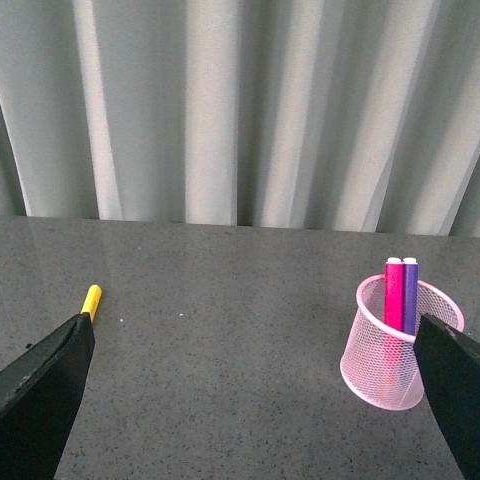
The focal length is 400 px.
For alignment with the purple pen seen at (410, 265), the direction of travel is right.
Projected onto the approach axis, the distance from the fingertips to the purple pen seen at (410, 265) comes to 22.3 centimeters.
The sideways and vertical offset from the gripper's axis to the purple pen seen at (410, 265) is 16.8 centimeters to the right and 12.5 centimeters down.
